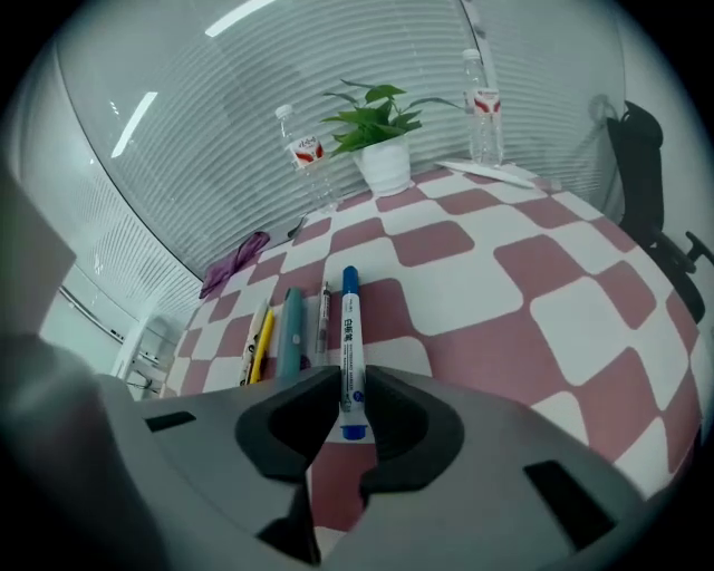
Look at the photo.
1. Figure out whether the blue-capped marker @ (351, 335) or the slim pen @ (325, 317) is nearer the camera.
The blue-capped marker
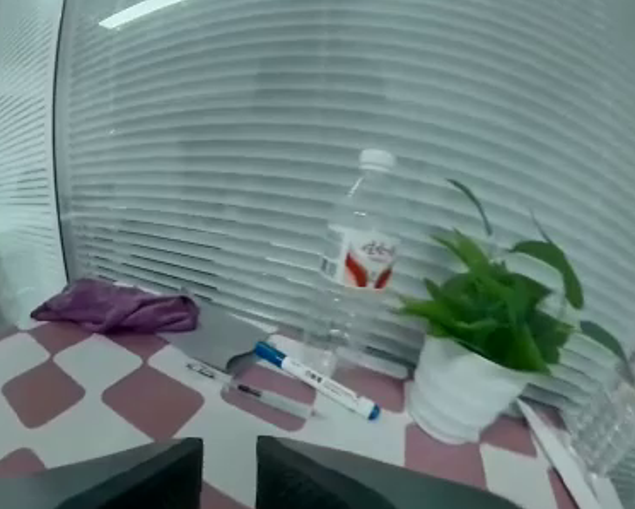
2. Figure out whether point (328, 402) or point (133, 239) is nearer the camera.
Point (328, 402)
